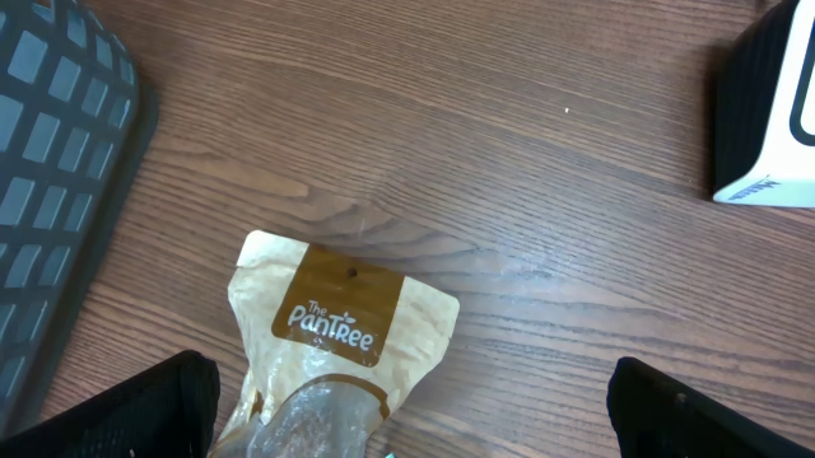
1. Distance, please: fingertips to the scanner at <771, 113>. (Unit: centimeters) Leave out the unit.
27.0
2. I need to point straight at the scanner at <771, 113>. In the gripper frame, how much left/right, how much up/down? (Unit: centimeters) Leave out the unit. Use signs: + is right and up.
(20.8, 2.9)
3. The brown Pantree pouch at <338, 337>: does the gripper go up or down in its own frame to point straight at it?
down
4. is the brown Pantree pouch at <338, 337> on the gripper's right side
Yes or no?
No.
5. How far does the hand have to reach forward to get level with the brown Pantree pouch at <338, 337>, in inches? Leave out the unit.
4.9
